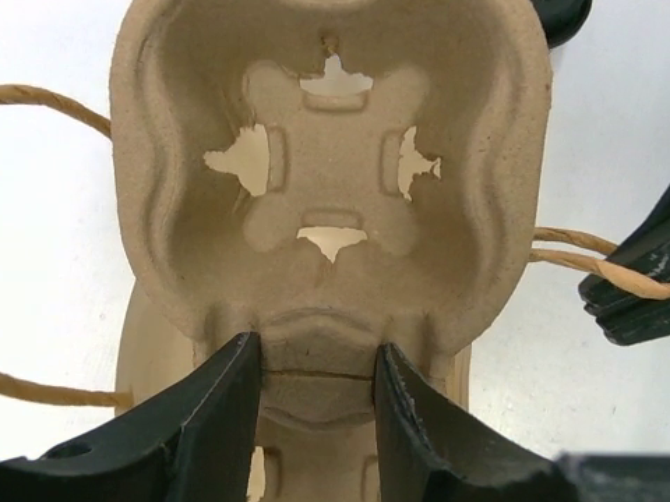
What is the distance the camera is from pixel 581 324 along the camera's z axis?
1.496ft

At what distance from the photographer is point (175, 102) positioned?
0.142m

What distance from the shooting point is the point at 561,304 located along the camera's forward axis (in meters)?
0.460

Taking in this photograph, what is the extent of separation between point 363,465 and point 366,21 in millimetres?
146

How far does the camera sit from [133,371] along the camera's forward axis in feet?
0.632

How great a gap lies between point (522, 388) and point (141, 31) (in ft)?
1.326

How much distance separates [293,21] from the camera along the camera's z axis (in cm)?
14.2

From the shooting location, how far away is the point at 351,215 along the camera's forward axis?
16.6 centimetres

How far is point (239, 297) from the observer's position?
15.4 centimetres

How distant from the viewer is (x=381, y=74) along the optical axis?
6.16 inches

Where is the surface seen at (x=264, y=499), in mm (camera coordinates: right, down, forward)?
(-26, 91, 195)

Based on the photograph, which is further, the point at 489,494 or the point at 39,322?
the point at 39,322

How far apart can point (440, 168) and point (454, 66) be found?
0.085ft

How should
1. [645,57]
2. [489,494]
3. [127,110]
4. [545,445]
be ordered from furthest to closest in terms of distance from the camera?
[645,57] > [545,445] > [127,110] > [489,494]

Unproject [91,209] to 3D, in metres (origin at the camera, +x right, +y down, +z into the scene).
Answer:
(-0.209, -0.035, 0.473)

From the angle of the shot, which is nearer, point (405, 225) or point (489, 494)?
point (489, 494)

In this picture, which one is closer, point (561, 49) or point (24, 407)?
point (24, 407)

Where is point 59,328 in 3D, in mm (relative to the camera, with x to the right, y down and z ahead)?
(-229, 64, 450)

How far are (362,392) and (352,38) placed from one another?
0.095 metres

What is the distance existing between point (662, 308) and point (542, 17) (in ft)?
1.063

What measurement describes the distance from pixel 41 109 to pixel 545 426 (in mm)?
512

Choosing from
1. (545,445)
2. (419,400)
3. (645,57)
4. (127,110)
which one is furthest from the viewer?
(645,57)

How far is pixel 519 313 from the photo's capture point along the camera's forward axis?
45.8 centimetres
